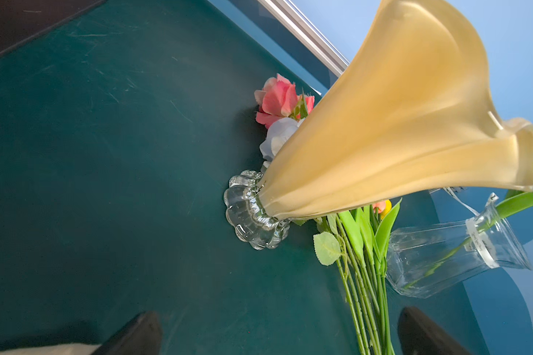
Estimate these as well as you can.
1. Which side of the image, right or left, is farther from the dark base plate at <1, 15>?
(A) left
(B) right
B
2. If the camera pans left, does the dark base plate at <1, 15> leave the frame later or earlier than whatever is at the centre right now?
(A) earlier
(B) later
B
